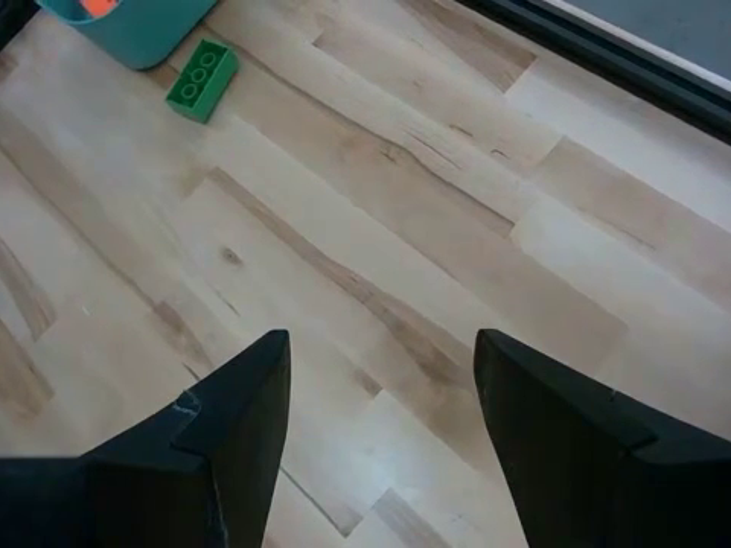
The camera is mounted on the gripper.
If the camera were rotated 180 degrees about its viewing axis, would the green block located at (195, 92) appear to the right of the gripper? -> Yes
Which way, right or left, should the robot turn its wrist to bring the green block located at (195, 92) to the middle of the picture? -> Left
